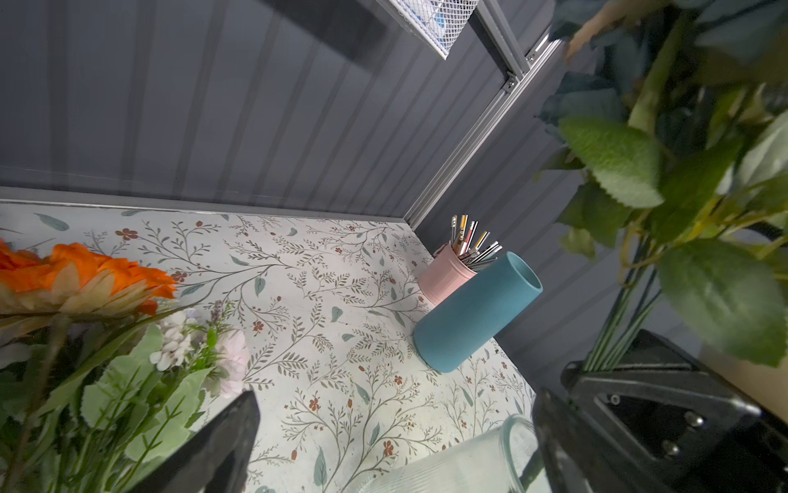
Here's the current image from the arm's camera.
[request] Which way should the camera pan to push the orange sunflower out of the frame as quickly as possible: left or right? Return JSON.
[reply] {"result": "right"}
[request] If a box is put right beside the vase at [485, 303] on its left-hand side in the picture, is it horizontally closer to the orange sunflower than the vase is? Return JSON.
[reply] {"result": "yes"}
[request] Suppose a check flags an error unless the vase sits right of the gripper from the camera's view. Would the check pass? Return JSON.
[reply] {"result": "yes"}
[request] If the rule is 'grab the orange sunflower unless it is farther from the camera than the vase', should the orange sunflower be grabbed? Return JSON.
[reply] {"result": "yes"}
